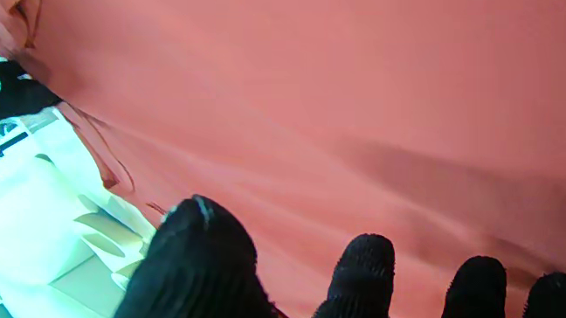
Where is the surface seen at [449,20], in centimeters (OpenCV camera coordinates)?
(4.0, -3.4, 11.3)

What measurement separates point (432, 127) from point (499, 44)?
36 mm

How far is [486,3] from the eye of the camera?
0.10m

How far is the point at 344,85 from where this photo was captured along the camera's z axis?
15.7cm

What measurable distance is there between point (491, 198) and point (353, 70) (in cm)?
5.8

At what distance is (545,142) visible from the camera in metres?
0.11

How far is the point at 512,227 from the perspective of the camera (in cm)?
13.4

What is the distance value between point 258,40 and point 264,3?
0.69 inches

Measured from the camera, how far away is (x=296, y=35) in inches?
6.41

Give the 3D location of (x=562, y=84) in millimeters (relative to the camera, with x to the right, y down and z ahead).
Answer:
(63, -17, 99)

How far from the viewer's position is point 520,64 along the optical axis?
0.10 meters

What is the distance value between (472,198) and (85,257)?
33.46 inches

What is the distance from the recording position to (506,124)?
11.6 cm

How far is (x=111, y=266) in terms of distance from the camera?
860mm

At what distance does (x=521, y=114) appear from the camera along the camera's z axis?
4.38 inches

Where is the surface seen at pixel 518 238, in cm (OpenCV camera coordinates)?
(7.2, 2.4, 13.4)
